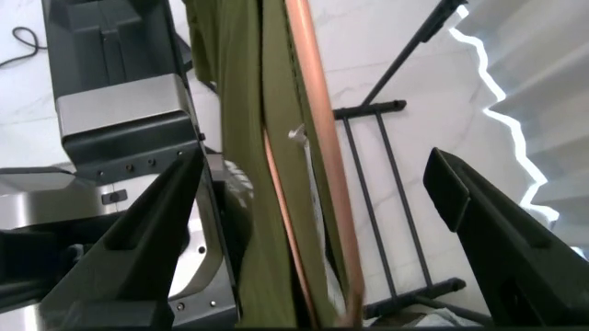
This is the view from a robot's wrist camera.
Given pixel (x=571, y=141) and pixel (x=69, y=237), return the one closer to the camera. pixel (x=69, y=237)
I'd like the distance from the camera to pixel (x=166, y=116). A rough figure will do. 0.35 m
Need depth of pixel (x=28, y=245) from the camera. A rough figure will do. 0.25 m
